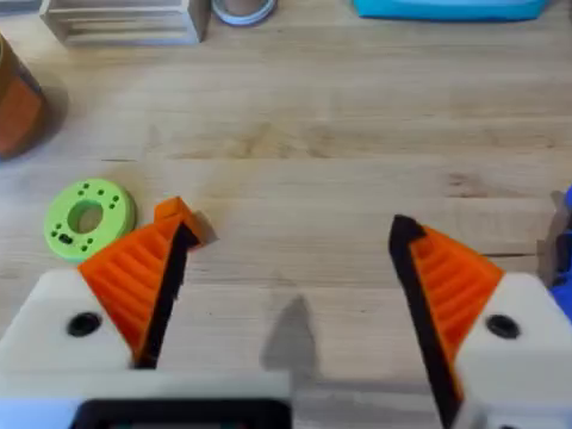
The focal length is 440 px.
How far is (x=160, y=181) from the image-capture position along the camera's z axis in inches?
18.36

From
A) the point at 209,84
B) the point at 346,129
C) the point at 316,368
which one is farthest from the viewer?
the point at 209,84

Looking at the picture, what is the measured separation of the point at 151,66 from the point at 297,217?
0.885 feet

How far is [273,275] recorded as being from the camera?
41.6 cm

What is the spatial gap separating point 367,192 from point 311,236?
0.073 meters

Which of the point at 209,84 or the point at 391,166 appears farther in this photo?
the point at 209,84

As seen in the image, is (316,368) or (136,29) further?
(136,29)

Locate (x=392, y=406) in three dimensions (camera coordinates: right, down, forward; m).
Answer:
(0.089, 0.160, 0.365)

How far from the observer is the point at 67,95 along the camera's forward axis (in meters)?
0.523

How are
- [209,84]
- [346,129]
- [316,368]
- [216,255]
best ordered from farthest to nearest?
[209,84]
[346,129]
[216,255]
[316,368]

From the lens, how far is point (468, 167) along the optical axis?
438 millimetres

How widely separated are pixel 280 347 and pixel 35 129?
364mm

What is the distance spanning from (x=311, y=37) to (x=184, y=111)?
0.579ft

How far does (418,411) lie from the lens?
36.2 centimetres

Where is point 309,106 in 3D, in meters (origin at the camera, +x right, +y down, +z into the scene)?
(0.026, -0.120, 0.483)

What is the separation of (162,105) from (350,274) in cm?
29.0

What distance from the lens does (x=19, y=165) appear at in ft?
1.614

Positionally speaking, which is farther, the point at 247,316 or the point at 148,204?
the point at 148,204

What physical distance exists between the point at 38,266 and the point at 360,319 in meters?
0.325

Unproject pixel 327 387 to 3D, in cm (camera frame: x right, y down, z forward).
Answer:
(3.5, 14.9, 37.6)

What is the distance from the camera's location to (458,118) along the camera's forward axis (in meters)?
0.460

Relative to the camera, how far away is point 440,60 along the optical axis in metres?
0.490

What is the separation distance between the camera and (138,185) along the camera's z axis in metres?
0.467
